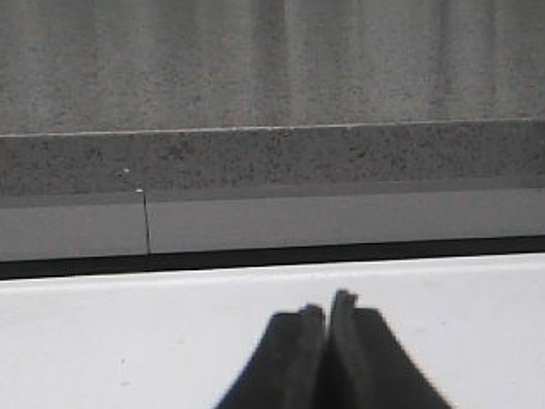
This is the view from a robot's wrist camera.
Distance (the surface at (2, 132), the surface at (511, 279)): 32.1 centimetres
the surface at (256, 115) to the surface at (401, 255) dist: 13.6 centimetres
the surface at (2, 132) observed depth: 50.9 centimetres
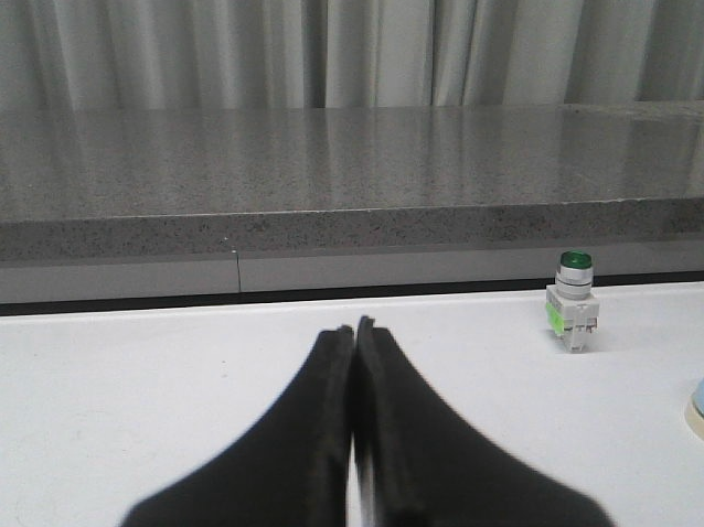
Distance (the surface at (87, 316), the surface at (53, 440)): 17.0 centimetres
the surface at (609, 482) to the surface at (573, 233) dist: 25.9 centimetres
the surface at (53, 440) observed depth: 37.3 centimetres
